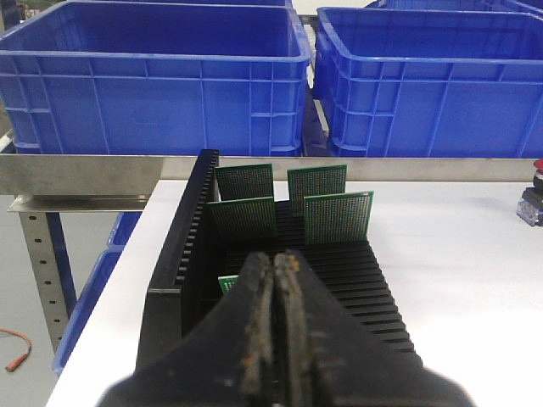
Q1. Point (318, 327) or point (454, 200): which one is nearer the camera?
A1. Point (318, 327)

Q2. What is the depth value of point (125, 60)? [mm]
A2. 522 millimetres

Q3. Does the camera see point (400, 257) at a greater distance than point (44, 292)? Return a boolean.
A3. False

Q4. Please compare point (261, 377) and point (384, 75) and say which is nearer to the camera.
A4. Point (261, 377)

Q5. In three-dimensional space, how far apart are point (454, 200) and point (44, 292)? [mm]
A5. 763 millimetres

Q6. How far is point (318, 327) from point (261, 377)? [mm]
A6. 14 millimetres

